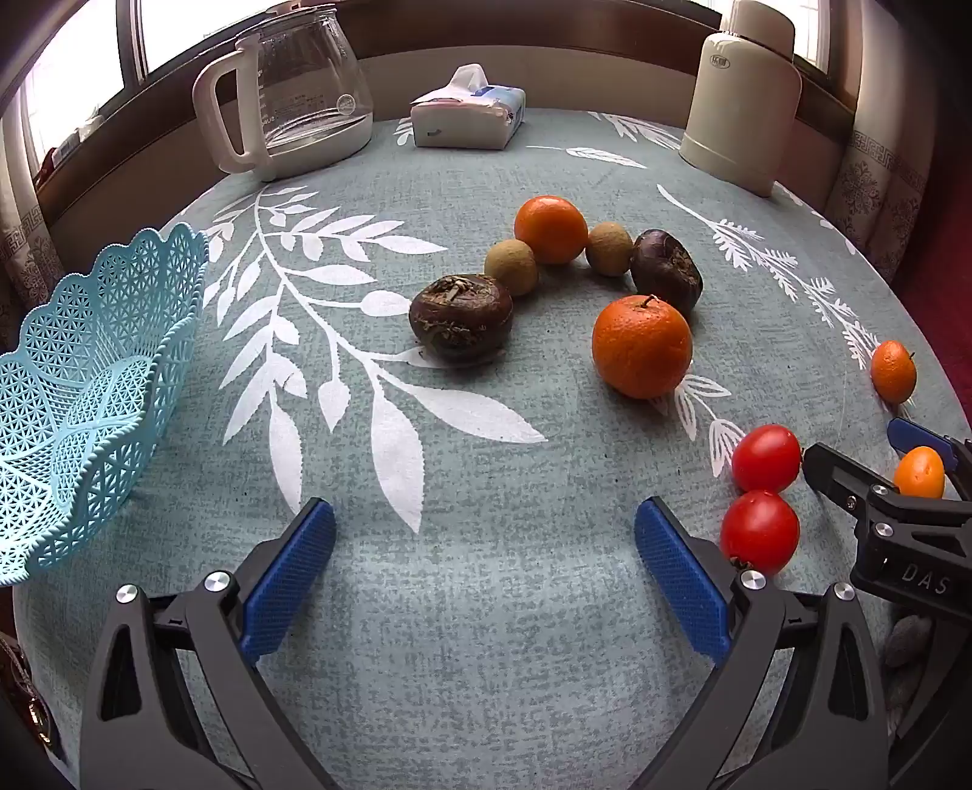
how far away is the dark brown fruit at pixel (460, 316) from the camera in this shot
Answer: 5.3in
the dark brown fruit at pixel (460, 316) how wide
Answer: 1.6in
